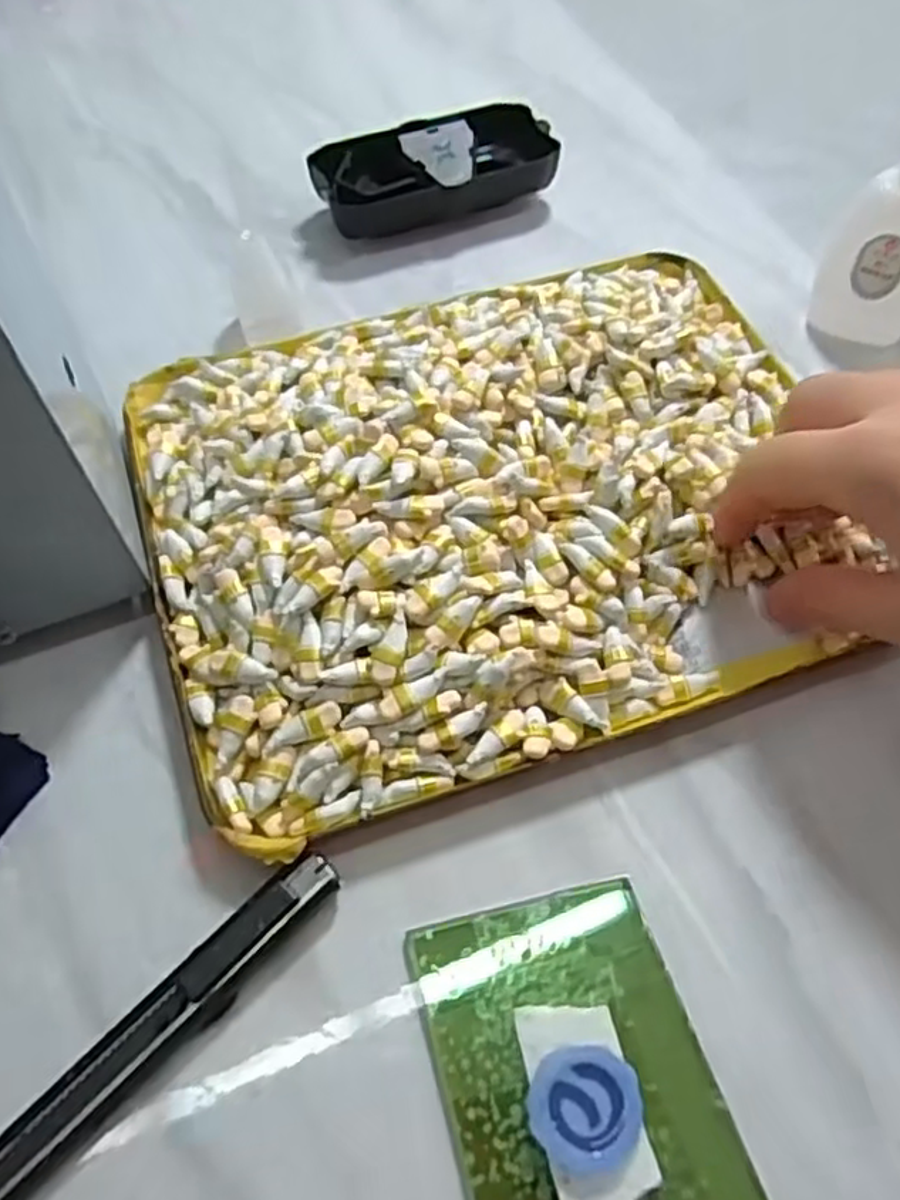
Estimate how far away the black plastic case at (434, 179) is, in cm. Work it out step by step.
Edges: (318, 197), (555, 138)
Actual size ≈ 11.6 cm
Size in pixels = √((555 - 318)² + (197 - 138)²) = 244 px
Focal length ≈ 860 px
Depth = focal length × actual size / size in pixels = 860 × 11.6 / 244 = 40.9 cm
